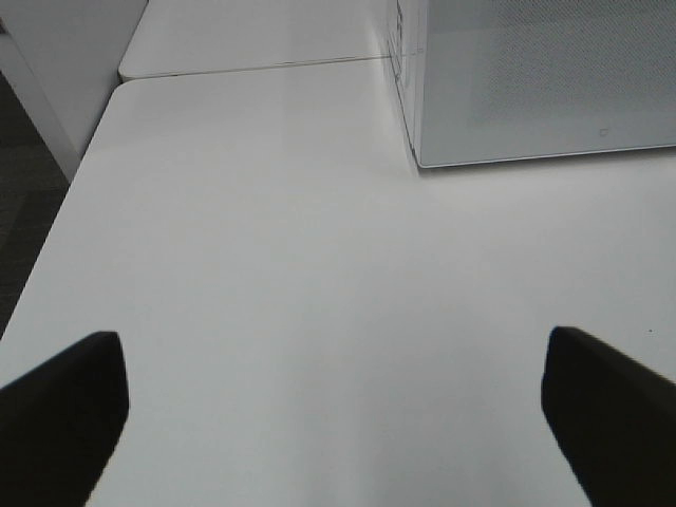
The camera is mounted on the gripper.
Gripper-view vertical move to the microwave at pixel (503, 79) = up
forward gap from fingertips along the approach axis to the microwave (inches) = 14.2
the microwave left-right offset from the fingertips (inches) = 5.8 right
